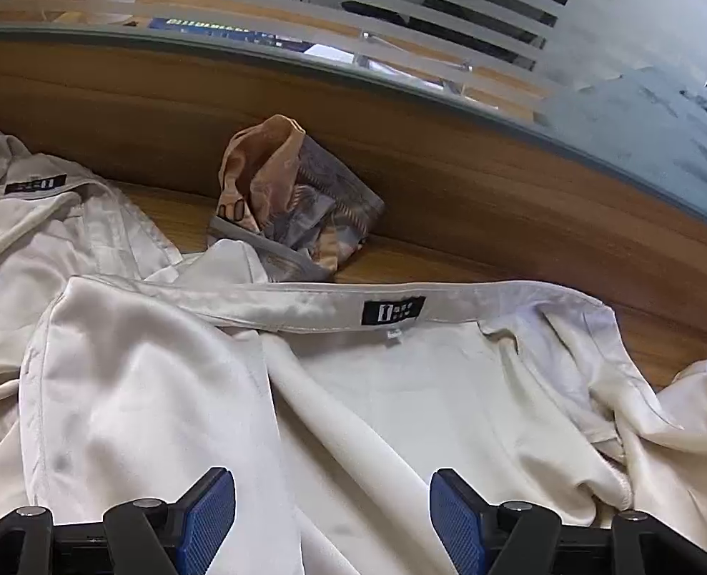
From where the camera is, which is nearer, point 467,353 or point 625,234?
point 467,353

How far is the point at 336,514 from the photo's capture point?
0.926 ft

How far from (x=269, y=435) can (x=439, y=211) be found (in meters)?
0.271

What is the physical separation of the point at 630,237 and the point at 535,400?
0.703ft

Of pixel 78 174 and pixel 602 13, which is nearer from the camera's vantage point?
pixel 602 13

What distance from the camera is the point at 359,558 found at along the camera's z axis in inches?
10.52

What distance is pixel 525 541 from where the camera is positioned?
0.268 ft

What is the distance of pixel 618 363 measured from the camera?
0.425 meters

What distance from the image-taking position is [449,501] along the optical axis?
4.66 inches

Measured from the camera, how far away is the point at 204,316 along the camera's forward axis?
12.59 inches

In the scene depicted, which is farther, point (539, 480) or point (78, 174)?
point (78, 174)

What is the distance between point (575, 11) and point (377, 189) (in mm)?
226

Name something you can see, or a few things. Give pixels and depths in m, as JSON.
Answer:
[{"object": "desk", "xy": [491, 259], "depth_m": 0.499}, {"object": "small crumpled cloth", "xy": [298, 202], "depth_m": 0.428}, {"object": "cream garment", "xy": [176, 387], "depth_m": 0.266}, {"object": "partition", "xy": [419, 16], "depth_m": 0.353}]

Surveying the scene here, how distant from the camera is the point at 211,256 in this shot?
0.350 metres

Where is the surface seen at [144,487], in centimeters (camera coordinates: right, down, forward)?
(-9.8, 9.1, 22.2)

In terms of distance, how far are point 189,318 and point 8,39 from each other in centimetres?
30.8

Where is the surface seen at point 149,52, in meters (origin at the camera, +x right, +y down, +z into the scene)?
(-0.157, -0.189, 0.369)

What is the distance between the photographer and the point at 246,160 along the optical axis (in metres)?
0.380
